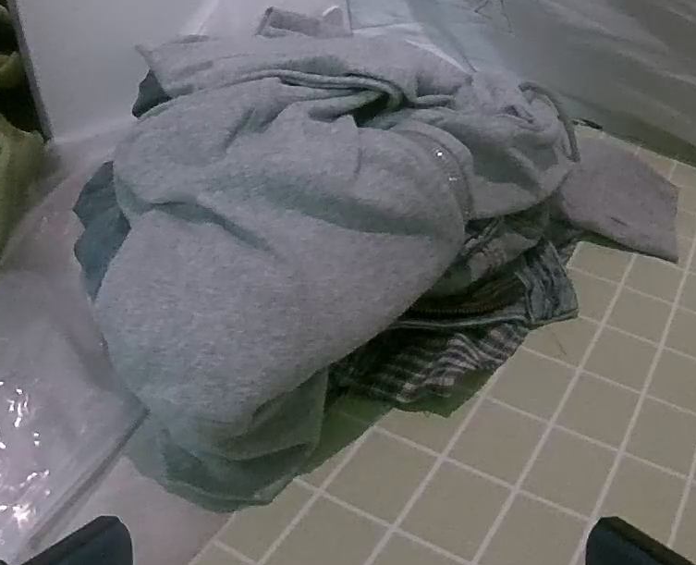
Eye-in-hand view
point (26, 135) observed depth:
35.7 cm
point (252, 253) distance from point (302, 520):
11.4 cm
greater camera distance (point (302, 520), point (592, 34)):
point (592, 34)
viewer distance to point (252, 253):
27.5 cm
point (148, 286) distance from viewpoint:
26.2 cm
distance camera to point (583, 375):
34.8 cm
